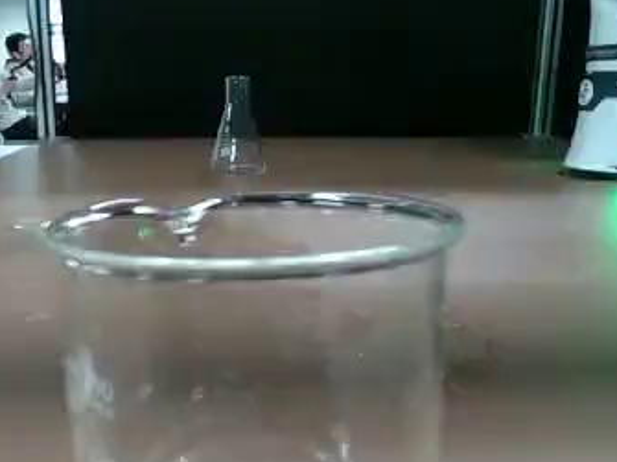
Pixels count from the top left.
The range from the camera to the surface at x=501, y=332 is 17.4 in.
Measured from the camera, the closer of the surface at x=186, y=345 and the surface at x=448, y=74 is the surface at x=186, y=345.
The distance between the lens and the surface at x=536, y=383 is 14.5 in.
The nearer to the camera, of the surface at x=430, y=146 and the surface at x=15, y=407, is the surface at x=15, y=407.
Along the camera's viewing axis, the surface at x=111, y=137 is 65.3 in out.
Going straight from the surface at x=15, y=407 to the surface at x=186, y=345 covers 6.5 in.
